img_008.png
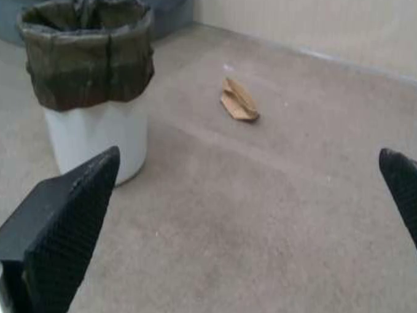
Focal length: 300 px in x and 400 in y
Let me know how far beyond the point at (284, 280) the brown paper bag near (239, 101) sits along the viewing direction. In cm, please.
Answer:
48.1 cm
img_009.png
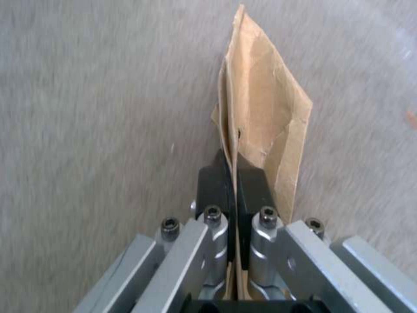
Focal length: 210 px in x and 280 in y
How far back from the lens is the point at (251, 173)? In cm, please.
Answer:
11.8 cm
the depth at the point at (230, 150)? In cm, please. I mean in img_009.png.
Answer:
13.0 cm
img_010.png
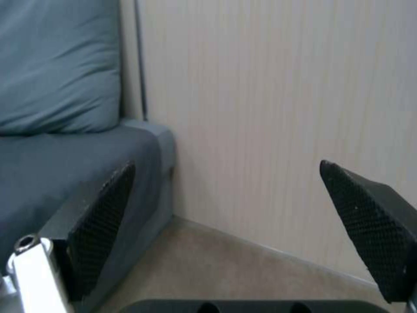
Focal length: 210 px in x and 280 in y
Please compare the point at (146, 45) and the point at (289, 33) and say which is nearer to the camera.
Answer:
the point at (289, 33)
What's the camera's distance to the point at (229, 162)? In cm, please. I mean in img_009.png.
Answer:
12.6 cm
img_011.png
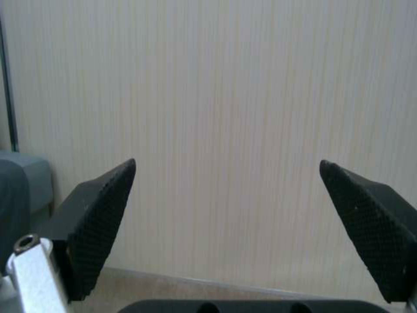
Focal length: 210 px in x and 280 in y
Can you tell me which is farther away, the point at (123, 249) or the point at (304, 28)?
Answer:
the point at (123, 249)
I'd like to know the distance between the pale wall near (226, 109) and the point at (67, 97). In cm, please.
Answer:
44.3 cm
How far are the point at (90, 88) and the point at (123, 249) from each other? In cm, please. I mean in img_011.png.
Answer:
37.7 cm
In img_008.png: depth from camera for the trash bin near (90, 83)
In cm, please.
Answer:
55.3 cm
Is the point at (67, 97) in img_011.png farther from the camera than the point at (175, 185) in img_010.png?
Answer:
no
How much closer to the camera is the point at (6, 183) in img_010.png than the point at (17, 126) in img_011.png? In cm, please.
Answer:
23.4 cm
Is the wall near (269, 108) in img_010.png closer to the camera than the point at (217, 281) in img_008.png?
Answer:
no
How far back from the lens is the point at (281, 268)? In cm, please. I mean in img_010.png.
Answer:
65.0 cm
